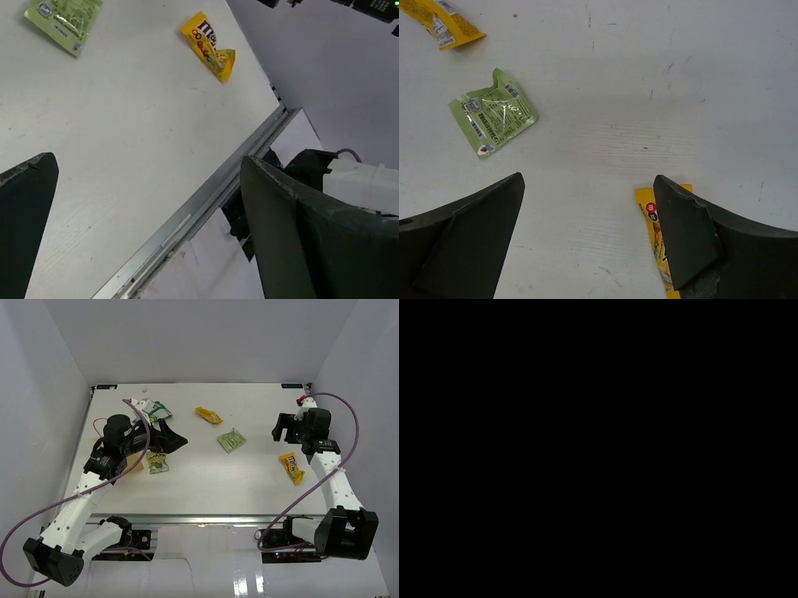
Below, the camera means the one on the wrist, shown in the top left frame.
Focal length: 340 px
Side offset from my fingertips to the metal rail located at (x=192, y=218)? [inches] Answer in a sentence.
It's 2.2 in right.
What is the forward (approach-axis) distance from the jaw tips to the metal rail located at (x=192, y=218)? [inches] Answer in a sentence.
I'd say 5.4 in.
